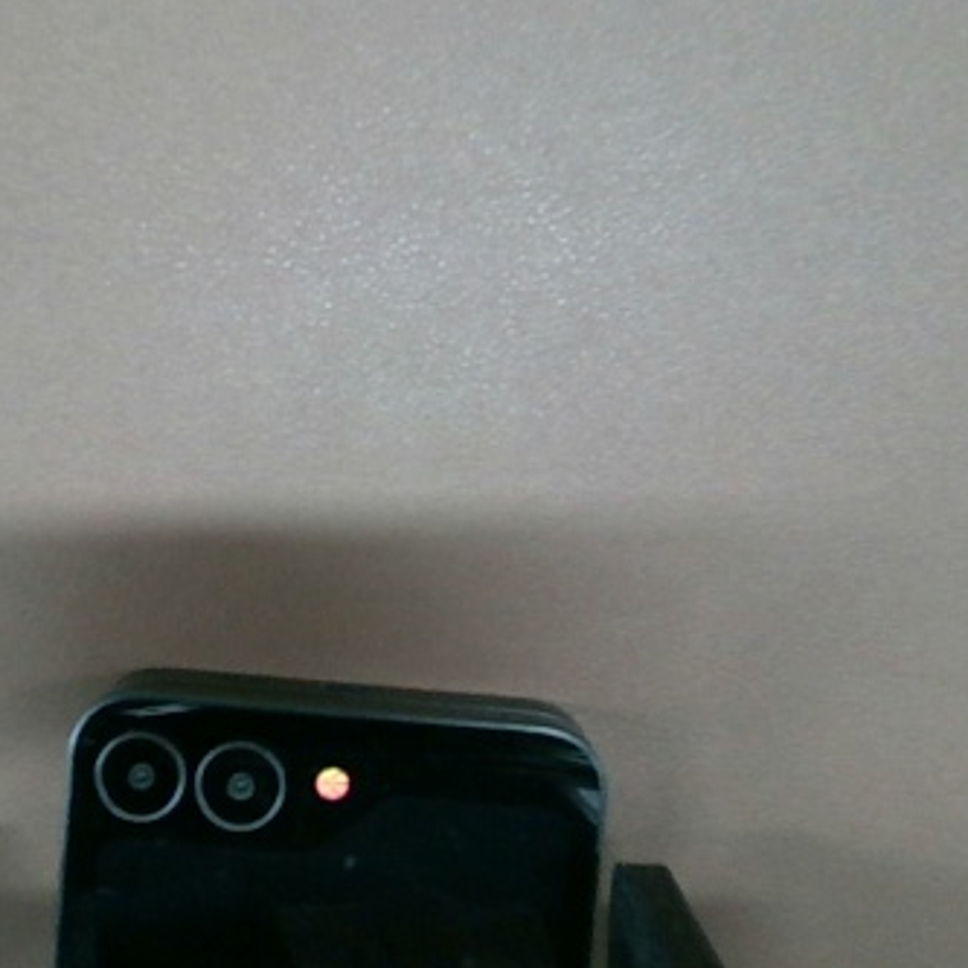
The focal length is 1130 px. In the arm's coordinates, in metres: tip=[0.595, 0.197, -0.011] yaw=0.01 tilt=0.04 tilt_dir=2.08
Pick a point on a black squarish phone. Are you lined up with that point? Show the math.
Black squarish phone: at (329, 917)
Going straight down, the gripper lands at: (281, 886)
Offset right in the image ≈ 0.008 m
Offset up in the image ≈ 0.002 m
Image right, in the arm's axes = (cos(yaw), sin(yaw)) = (cos(0.01), sin(0.01)) = (1.000, 0.010)
Image up, in the arm's axes = (-sin(yaw), cos(yaw)) = (-0.010, 1.000)
Move = offset right · image right + offset up · image up = 0.008 · (1.000, 0.010) + 0.002 · (-0.010, 1.000) = (0.008, 0.002) m
New position = tip + move = (0.595, 0.197) + (0.008, 0.002) = (0.603, 0.199) m
Length of the move = √(0.008² + 0.002²) = 0.008 m
Lined up (within 0.02 m)? 0.008 < 0.02, so yes
